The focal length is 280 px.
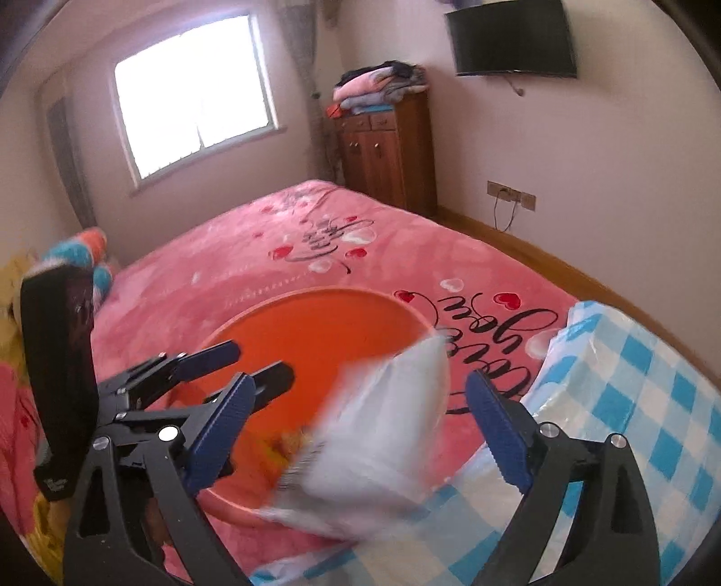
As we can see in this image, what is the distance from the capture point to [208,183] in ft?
6.652

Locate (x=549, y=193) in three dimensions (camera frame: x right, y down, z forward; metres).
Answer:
(0.993, -0.562, 1.156)

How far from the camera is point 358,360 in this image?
0.898ft

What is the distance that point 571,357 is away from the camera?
281 mm

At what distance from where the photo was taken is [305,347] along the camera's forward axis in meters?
0.280

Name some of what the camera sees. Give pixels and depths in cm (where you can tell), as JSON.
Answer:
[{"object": "wooden cabinet", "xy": [387, 149], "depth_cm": 173.3}, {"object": "bright window", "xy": [194, 90]}, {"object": "curtain", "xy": [311, 67], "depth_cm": 184.0}, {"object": "wooden floor", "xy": [563, 266], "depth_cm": 126.4}]

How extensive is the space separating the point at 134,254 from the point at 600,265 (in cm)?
346.9

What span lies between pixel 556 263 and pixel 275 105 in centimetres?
255.2

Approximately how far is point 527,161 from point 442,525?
63.09 inches

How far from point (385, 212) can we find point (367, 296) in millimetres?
755

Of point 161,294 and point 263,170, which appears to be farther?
point 263,170

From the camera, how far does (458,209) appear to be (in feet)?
6.067

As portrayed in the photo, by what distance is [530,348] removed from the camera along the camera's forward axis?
0.422 m

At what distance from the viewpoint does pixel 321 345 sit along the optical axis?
0.919 feet

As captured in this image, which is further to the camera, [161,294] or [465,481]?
[161,294]

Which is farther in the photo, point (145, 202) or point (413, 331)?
point (145, 202)

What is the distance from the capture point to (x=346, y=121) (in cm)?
194.2

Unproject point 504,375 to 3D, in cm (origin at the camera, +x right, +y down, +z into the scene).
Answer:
(23.0, 12.5, 40.0)
